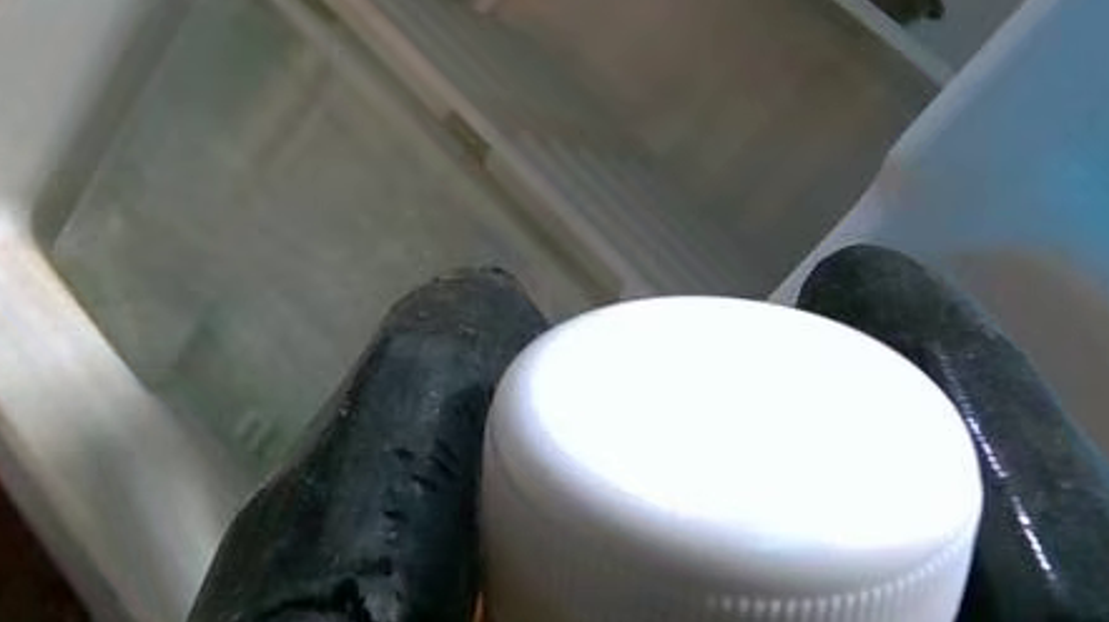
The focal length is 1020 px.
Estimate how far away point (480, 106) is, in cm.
51.9
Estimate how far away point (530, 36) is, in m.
0.778
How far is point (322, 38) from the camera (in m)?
0.533
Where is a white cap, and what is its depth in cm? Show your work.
Location: (733, 490)
Endpoints: (488, 564), (969, 564)
Span in pixels = 969 - 488 = 481 px
Real span ≈ 2.8 cm
Depth = focal length × real span / span in pixels = 1020 × 2.8 / 481 = 5.9 cm
